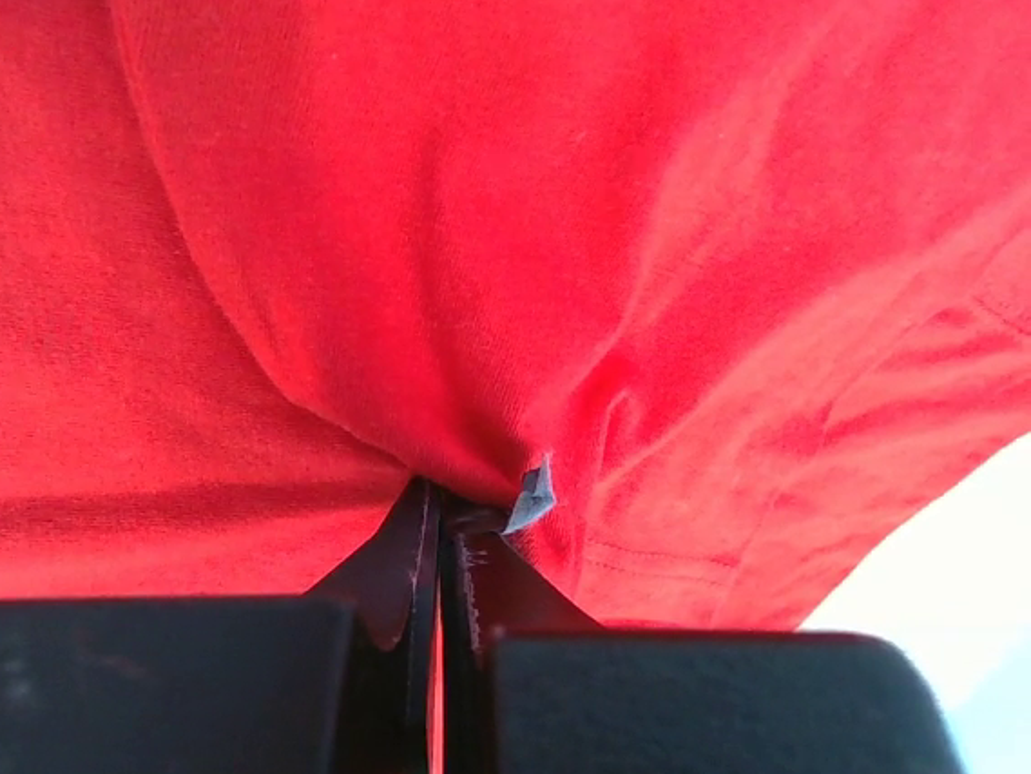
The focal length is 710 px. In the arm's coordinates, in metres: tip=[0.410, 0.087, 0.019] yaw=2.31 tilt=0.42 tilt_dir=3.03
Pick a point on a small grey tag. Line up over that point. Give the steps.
Small grey tag: at (537, 499)
Spot straight below the gripper: (439, 492)
Error right in the picture ≈ 0.018 m
Error up in the picture ≈ 0.003 m
Picture right, in the arm's axes = (cos(yaw), sin(yaw)) = (cos(2.31), sin(2.31)) = (-0.674, 0.739)
Picture up, in the arm's axes = (-sin(yaw), cos(yaw)) = (-0.739, -0.674)
Move = error right × picture right + error up × picture up = 0.018 × (-0.674, 0.739) + 0.003 × (-0.739, -0.674) = (-0.014, 0.011) m
Goal = tip + move = (0.410, 0.087) + (-0.014, 0.011) = (0.396, 0.098) m
Length of the move = √((-0.014)² + 0.011²) = 0.018 m
Already lined up (within 0.02 m)? 0.018 < 0.02, so yes
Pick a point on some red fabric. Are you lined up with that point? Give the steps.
Red fabric: at (243, 251)
Spot straight below the gripper: (439, 492)
Error right in the picture ≈ -0.031 m
Error up in the picture ≈ 0.058 m
Picture right, in the arm's axes = (cos(yaw), sin(yaw)) = (cos(2.31), sin(2.31)) = (-0.674, 0.739)
Picture up, in the arm's axes = (-sin(yaw), cos(yaw)) = (-0.739, -0.674)
Move = error right × picture right + error up × picture up = -0.031 × (-0.674, 0.739) + 0.058 × (-0.739, -0.674) = (-0.022, -0.062) m
Goal = tip + move = (0.410, 0.087) + (-0.022, -0.062) = (0.388, 0.025) m
Length of the move = √((-0.022)² + (-0.062)²) = 0.066 m
Lined up (within 0.02 m)? 0.066 ≥ 0.02, so no
